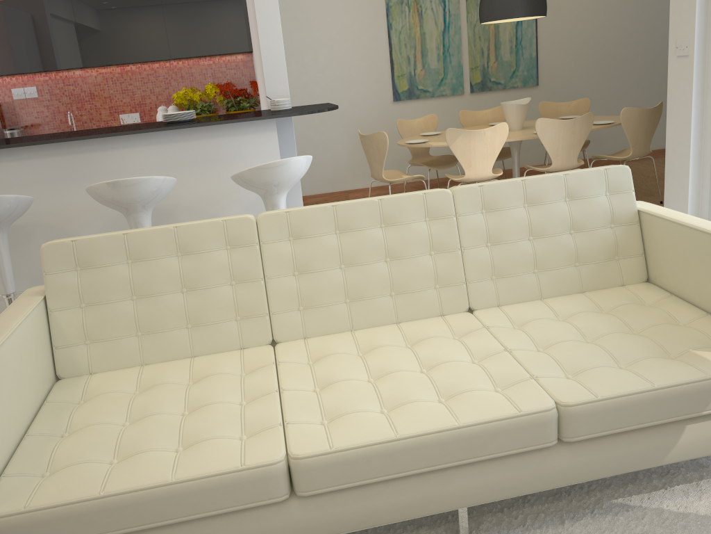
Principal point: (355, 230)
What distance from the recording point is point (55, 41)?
582 cm

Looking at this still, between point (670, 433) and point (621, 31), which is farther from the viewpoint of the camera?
point (621, 31)

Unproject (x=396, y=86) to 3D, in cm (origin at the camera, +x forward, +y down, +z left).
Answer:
(682, -160, -45)

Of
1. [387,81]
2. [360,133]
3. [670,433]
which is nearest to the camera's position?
[670,433]

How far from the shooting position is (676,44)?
4.15m

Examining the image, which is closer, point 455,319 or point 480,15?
point 455,319

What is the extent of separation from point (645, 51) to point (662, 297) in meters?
5.85

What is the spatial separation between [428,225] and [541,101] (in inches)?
209

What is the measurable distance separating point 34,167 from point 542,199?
2765mm

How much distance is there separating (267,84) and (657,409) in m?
3.20

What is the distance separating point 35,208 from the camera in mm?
3528

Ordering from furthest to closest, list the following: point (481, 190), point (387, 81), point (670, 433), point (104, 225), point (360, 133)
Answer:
point (387, 81) → point (360, 133) → point (104, 225) → point (481, 190) → point (670, 433)

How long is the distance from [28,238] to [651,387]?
3.30 meters

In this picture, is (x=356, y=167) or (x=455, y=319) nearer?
(x=455, y=319)

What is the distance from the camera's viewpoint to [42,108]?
626 cm

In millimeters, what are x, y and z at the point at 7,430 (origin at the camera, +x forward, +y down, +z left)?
(1786, 581, 1012)

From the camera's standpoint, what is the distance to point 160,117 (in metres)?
6.23

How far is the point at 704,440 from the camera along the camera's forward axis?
188cm

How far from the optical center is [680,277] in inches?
93.2

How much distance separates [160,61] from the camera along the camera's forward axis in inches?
249

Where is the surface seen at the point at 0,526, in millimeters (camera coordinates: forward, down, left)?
(1533, 737, 886)

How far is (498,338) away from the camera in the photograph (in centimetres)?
219

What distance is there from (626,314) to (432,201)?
0.84 m
